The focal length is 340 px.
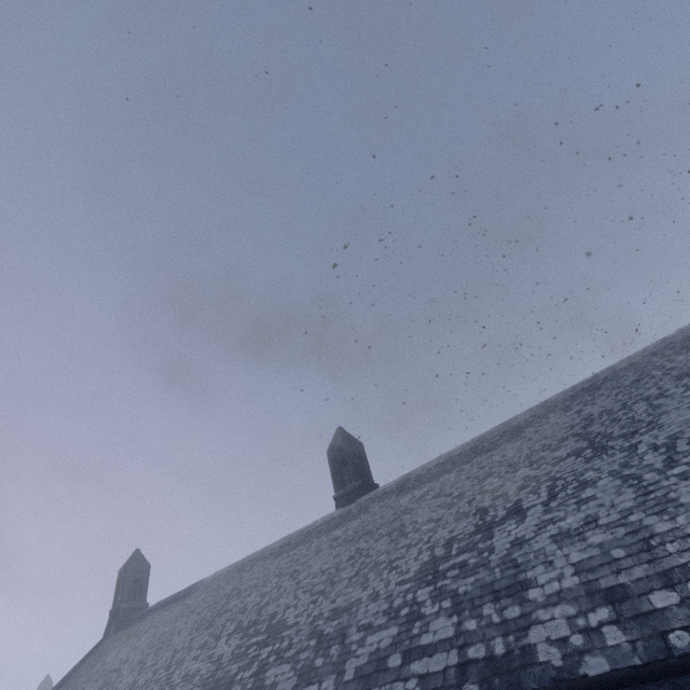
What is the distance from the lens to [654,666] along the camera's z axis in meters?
4.56

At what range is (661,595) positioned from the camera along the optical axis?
521 cm

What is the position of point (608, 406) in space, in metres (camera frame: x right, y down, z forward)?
(7.83, 1.84, 10.25)

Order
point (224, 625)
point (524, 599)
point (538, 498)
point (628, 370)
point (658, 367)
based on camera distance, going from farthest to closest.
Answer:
point (224, 625) > point (628, 370) > point (658, 367) > point (538, 498) > point (524, 599)

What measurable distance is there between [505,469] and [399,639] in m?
5.67

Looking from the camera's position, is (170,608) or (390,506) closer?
(390,506)

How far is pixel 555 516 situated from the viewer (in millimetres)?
7770

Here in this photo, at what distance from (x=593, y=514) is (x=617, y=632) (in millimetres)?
2427

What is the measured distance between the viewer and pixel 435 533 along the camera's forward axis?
33.6 feet

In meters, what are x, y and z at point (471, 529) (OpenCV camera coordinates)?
(3.41, 4.97, 9.27)

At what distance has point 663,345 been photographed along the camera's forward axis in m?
11.2

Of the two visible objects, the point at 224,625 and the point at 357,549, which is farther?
the point at 224,625

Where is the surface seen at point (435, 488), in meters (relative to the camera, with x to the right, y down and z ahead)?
(3.32, 5.31, 12.73)

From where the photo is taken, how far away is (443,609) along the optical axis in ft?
24.5

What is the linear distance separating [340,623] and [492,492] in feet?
18.3

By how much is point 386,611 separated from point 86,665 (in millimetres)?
21941

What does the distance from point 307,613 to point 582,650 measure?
8098 mm

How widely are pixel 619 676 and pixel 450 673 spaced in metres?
2.74

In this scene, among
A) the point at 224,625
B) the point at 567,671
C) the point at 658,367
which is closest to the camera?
the point at 567,671

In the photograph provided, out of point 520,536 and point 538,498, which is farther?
point 538,498

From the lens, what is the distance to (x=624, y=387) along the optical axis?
10.6 m

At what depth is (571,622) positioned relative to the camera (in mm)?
5664

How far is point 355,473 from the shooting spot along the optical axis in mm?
16641
